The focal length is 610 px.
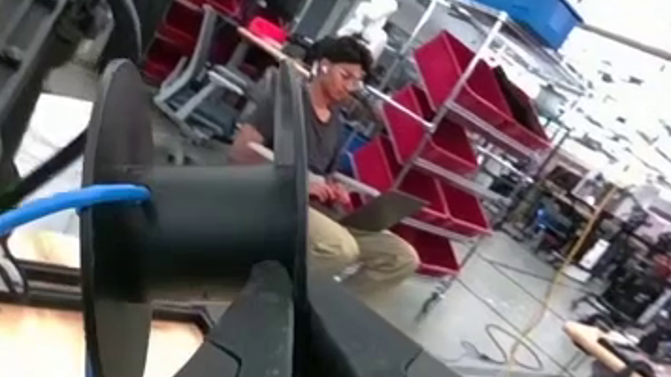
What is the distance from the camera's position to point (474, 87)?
336.6 cm

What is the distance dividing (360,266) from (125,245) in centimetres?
240.6

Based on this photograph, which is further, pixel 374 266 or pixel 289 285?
pixel 374 266

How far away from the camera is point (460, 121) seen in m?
3.40

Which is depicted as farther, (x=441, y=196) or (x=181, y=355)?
(x=441, y=196)

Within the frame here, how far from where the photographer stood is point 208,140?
386.0 centimetres

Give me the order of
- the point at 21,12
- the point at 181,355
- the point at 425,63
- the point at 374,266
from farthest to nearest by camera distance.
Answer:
the point at 425,63
the point at 374,266
the point at 181,355
the point at 21,12

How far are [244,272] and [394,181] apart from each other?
317.2cm

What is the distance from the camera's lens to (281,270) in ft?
0.34

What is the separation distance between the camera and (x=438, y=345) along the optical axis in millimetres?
3744

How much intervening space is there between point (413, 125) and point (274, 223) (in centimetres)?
322.1

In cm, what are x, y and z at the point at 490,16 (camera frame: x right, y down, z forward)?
(76.5, -87.0, 322.5)

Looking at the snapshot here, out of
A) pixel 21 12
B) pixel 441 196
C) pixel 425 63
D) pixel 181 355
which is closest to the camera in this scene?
pixel 21 12

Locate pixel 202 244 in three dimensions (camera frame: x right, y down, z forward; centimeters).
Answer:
(-2.5, 1.0, 11.1)

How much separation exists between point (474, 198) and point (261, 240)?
3928mm

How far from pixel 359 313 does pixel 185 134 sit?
3.86 metres

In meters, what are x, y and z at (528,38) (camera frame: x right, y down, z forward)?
(0.971, -0.771, 3.316)

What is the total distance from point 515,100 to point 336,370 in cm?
380.0

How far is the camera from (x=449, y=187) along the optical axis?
3.77 m

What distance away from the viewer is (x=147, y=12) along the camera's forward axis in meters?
4.53

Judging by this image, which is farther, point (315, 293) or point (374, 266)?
point (374, 266)

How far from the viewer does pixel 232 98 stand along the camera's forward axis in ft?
12.49

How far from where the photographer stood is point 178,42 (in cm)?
464.5
